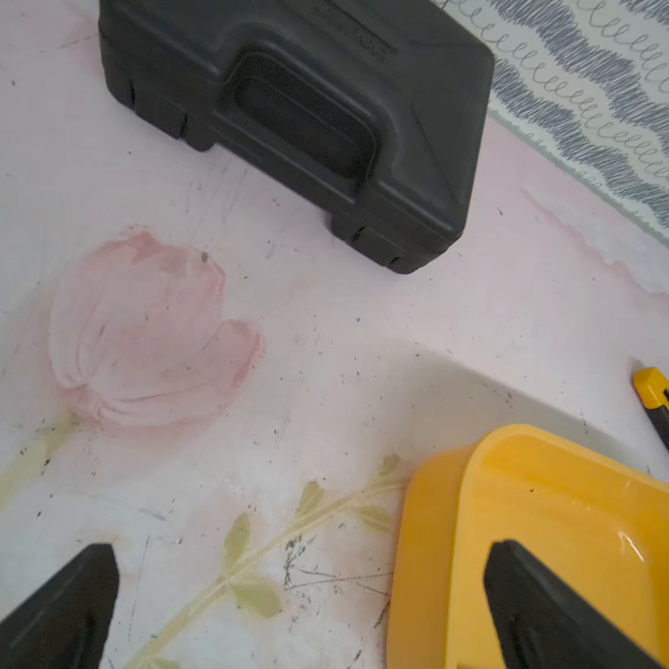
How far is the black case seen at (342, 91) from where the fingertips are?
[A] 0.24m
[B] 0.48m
A
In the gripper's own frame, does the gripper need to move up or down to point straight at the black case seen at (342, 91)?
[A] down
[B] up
B
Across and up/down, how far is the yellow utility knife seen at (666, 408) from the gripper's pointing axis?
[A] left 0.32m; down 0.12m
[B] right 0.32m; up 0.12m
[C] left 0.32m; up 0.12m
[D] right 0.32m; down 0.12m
D
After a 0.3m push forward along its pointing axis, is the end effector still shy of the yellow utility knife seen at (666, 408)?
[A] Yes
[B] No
B
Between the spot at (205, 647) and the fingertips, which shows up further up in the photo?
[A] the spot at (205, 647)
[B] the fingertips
B
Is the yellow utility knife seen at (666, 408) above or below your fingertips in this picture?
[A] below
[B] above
B
